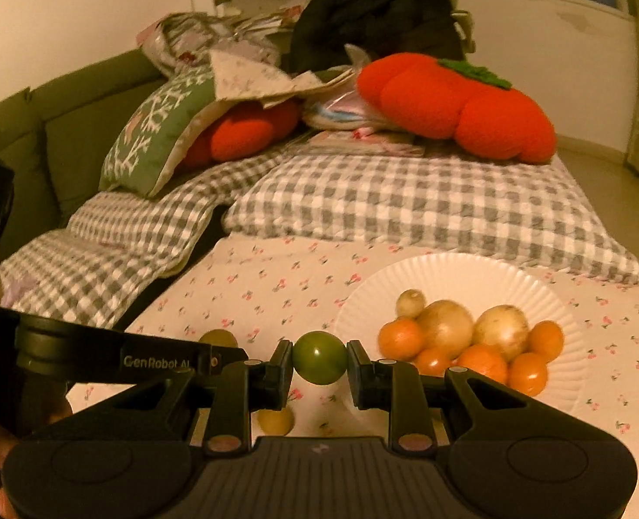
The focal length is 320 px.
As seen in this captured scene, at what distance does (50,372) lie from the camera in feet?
0.237

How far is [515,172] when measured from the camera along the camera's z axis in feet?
1.313

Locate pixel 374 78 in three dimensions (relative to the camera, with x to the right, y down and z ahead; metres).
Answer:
(0.090, -0.303, 0.475)

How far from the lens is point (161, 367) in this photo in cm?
11.1

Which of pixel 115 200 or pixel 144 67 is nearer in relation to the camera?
pixel 115 200

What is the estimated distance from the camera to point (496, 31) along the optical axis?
1.472m

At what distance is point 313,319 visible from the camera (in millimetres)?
335

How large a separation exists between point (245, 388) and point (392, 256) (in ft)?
1.064

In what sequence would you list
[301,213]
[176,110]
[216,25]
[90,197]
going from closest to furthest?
[301,213] → [176,110] → [90,197] → [216,25]

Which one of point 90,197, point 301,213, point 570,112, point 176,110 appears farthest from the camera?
point 570,112

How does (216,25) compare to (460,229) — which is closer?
(460,229)

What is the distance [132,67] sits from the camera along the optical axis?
768 millimetres

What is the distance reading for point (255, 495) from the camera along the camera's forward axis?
41 mm

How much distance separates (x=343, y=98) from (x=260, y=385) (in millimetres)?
644

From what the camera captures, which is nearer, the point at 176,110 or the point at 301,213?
the point at 301,213

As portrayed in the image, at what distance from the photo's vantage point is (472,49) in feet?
3.094

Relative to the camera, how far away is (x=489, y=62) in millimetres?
1626

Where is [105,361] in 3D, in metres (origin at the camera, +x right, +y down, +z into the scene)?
(-0.074, 0.034, 0.090)

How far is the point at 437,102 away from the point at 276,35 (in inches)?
43.21

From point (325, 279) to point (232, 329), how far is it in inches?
4.83

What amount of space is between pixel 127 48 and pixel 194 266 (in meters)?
1.193

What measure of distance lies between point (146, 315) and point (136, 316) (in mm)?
26

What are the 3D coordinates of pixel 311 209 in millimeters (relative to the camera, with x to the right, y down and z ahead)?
(-10, -69, 442)
